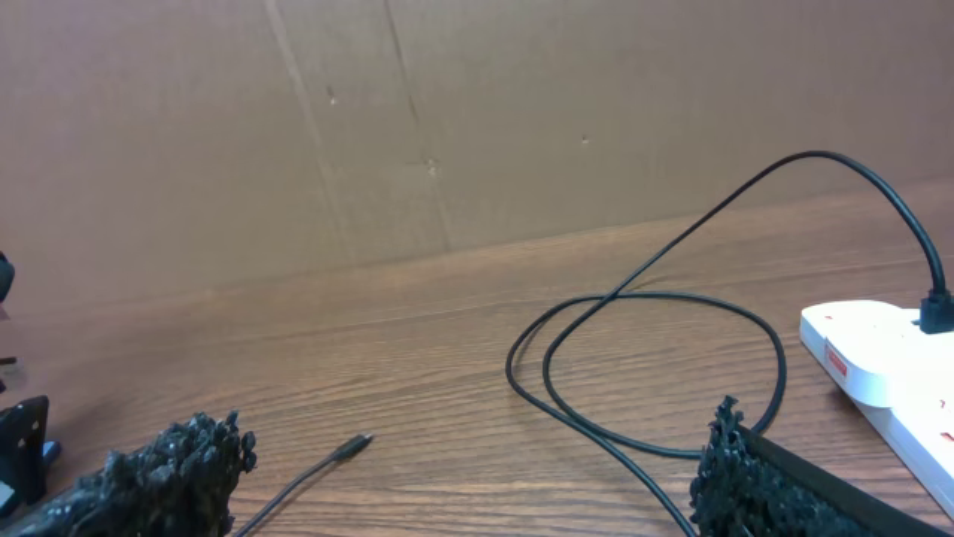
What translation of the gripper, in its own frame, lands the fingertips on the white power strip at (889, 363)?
right by 22.1 centimetres; down by 8.1 centimetres; forward by 14.1 centimetres
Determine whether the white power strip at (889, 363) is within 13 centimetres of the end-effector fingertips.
no
